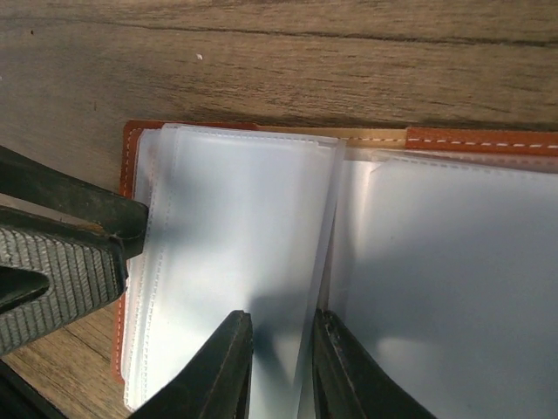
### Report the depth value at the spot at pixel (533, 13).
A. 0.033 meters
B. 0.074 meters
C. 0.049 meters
B

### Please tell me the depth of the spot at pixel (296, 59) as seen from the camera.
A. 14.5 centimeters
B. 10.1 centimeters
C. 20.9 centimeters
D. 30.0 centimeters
B

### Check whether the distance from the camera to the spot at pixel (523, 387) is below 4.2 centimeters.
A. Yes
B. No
B

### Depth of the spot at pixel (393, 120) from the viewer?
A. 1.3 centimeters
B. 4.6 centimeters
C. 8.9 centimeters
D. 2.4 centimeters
C

